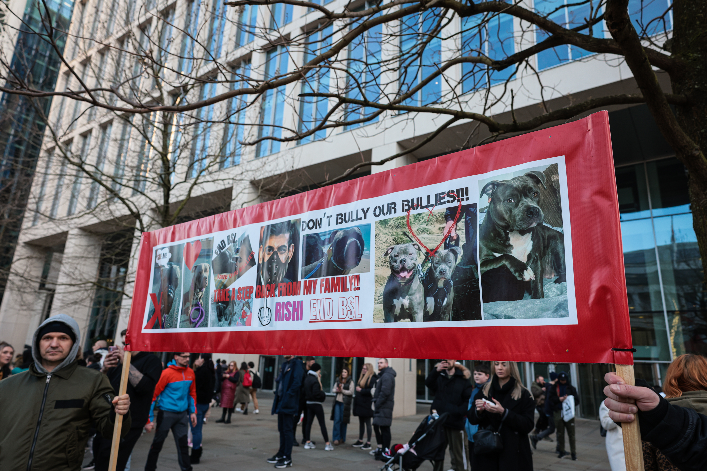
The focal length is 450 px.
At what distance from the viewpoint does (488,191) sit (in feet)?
8.39

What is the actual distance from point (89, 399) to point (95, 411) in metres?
0.09

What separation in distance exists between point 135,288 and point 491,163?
355cm

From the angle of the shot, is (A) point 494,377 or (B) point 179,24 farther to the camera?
(B) point 179,24

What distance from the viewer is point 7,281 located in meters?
21.9

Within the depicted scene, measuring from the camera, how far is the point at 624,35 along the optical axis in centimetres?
368

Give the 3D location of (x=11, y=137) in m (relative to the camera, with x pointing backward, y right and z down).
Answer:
(-16.09, -12.10, -3.46)

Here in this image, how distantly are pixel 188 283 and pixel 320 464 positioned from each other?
520cm

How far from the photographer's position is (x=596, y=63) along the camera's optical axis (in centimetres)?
1193

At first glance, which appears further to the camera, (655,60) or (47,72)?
(47,72)

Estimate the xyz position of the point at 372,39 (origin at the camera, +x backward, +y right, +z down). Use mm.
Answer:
(-9892, 425, -4292)

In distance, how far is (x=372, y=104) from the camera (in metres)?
4.84

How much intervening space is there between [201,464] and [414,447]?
12.6 ft

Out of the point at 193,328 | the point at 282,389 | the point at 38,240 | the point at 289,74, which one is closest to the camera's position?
the point at 193,328

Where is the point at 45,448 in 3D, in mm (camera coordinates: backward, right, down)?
(-2860, -1949, 1351)

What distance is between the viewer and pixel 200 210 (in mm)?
15673

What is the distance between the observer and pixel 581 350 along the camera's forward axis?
2053 millimetres

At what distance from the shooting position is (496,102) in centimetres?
579

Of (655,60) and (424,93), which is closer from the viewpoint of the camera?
(655,60)

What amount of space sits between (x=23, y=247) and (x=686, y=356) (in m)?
36.5

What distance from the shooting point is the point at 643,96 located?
13.2ft

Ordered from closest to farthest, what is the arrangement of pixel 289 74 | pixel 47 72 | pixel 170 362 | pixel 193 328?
pixel 193 328
pixel 289 74
pixel 170 362
pixel 47 72

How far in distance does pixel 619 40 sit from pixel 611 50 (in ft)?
4.47
